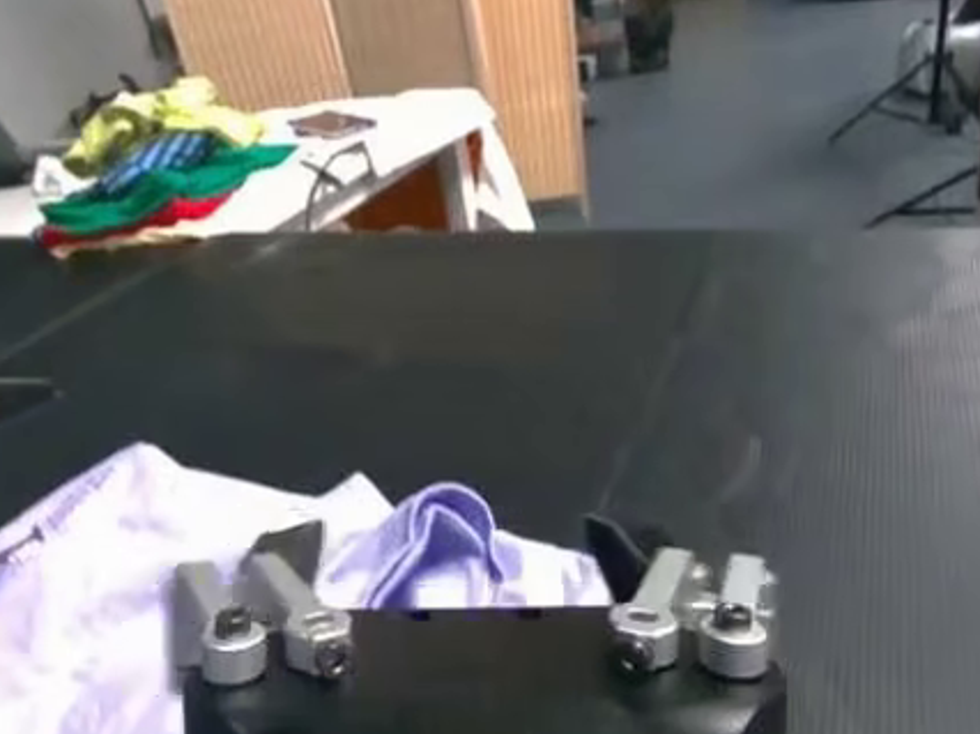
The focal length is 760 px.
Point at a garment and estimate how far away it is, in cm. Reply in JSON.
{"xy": [86, 215], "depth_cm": 86.1}
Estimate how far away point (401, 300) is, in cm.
54.4
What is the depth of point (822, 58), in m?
3.877
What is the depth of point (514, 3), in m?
2.343
